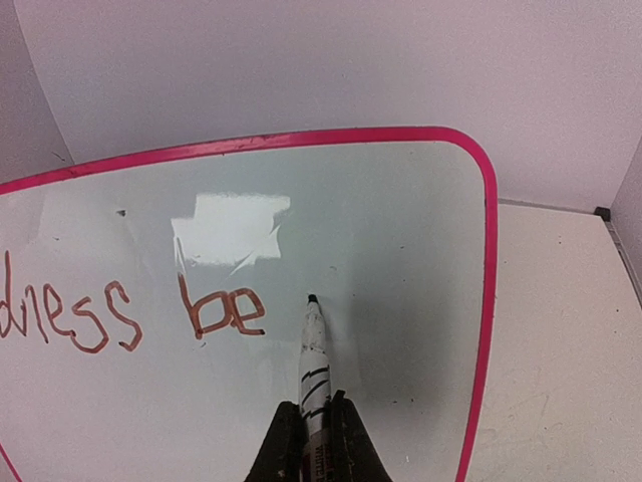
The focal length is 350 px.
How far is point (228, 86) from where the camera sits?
20.11 inches

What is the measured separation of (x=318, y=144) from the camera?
0.427 ft

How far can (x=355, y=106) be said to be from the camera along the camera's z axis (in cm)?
48.5

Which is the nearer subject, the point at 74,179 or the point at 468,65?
the point at 74,179

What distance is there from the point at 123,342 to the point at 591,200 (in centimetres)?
65.4

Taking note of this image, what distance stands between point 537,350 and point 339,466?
0.335 m

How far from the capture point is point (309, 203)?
0.438 ft

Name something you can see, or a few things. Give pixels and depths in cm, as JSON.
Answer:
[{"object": "marker", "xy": [312, 357], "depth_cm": 10.9}]

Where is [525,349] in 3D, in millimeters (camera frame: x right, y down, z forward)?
(220, 113, 302)

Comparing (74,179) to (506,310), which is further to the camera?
(506,310)

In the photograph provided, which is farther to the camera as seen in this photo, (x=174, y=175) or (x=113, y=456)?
(x=113, y=456)

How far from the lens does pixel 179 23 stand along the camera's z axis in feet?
1.456

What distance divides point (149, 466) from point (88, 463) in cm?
5.2

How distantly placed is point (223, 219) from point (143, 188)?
0.126ft

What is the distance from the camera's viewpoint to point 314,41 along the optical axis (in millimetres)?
428

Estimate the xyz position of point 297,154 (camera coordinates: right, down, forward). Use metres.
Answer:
(-0.006, -0.034, 0.131)

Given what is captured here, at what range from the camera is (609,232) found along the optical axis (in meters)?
0.404

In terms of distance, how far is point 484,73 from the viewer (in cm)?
39.1
